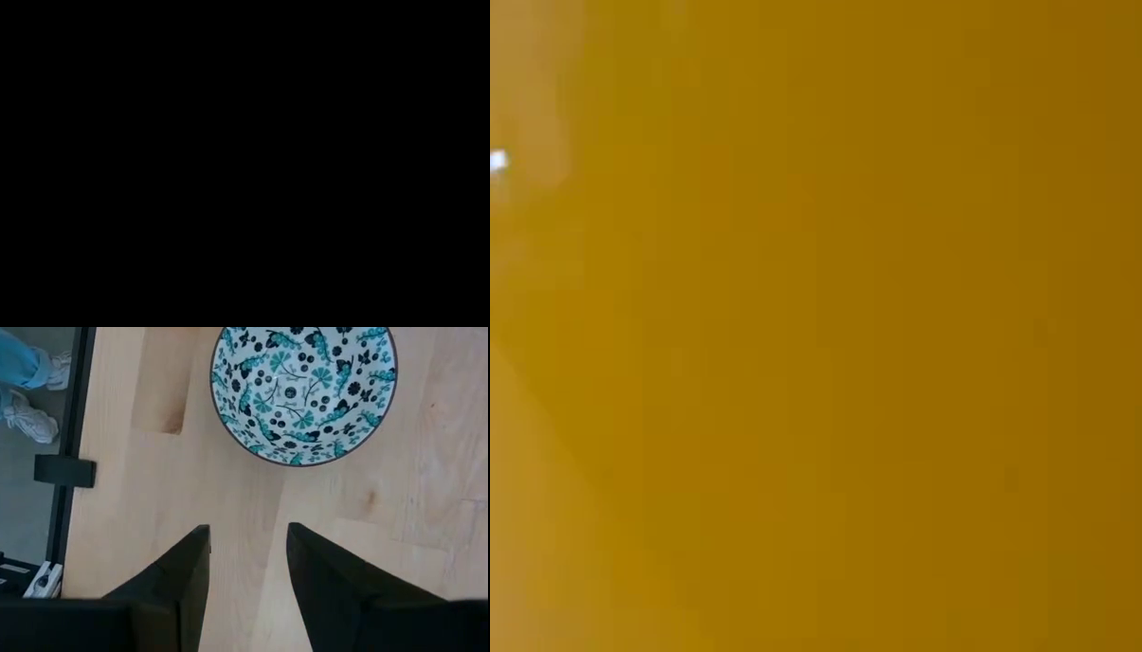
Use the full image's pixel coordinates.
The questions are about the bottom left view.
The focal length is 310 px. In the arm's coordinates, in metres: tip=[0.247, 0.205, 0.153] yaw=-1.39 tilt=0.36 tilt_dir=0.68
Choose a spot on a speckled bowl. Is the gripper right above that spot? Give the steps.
Speckled bowl: at (305, 383)
Going straight down, the gripper lands at: (261, 497)
Error right in the image ≈ 0.034 m
Error up in the image ≈ 0.092 m
Image right, in the arm's axes = (cos(yaw), sin(yaw)) = (cos(-1.39), sin(-1.39)) = (0.180, -0.984)
Image up, in the arm's axes = (-sin(yaw), cos(yaw)) = (0.984, 0.180)
Move = error right · image right + error up · image up = 0.034 · (0.180, -0.984) + 0.092 · (0.984, 0.180) = (0.097, -0.017) m
New position = tip + move = (0.247, 0.205) + (0.097, -0.017) = (0.344, 0.188) m
Distance to move = √(0.097² + (-0.017)²) = 0.098 m
Lined up (within 0.02 m)? 0.098 ≥ 0.02, so no
